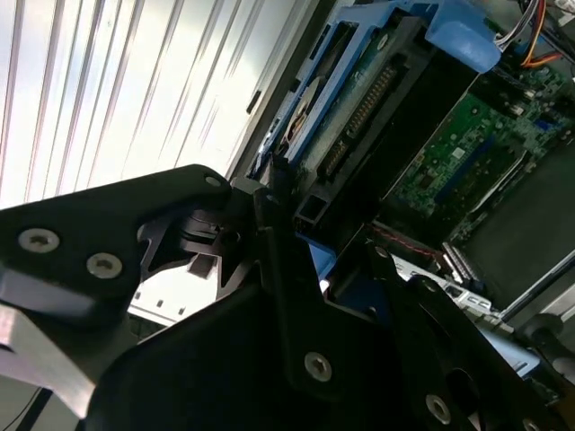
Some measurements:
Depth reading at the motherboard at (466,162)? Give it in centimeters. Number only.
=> 46.2
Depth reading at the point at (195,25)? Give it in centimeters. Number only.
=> 40.8
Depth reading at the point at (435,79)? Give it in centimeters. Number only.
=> 10.4
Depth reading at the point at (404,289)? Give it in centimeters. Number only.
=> 10.1
